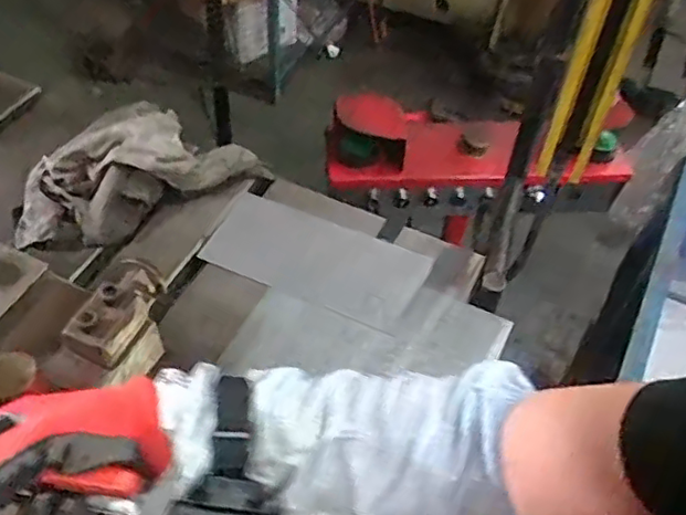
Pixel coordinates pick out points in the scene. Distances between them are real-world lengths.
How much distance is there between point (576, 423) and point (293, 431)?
15.8 centimetres

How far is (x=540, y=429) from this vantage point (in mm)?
393

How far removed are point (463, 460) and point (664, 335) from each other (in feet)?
4.126

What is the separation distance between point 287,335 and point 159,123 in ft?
1.074

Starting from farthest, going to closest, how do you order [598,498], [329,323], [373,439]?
[329,323]
[373,439]
[598,498]

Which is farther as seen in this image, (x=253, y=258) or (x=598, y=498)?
(x=253, y=258)

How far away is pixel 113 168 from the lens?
822 mm

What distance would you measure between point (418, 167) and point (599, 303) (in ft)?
3.073

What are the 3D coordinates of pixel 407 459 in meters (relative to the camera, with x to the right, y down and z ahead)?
(0.037, 0.117, 0.399)

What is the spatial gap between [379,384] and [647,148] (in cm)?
129.8

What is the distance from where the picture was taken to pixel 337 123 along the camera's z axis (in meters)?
1.220

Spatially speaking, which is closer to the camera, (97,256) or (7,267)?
(7,267)

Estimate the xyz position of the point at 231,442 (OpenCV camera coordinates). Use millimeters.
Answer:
(-65, 108, 398)

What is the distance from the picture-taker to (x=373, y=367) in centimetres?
73.5

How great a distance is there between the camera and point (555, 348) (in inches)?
80.17

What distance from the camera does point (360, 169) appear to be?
126.4 centimetres

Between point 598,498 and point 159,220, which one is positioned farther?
point 159,220

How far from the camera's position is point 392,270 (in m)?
0.813

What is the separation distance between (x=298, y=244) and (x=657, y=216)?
100.2 cm

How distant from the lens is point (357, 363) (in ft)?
2.414

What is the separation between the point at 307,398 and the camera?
1.368 feet

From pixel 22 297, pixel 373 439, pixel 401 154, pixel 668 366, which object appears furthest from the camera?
pixel 668 366

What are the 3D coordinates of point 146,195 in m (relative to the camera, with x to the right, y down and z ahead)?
(-0.245, -0.078, 0.845)
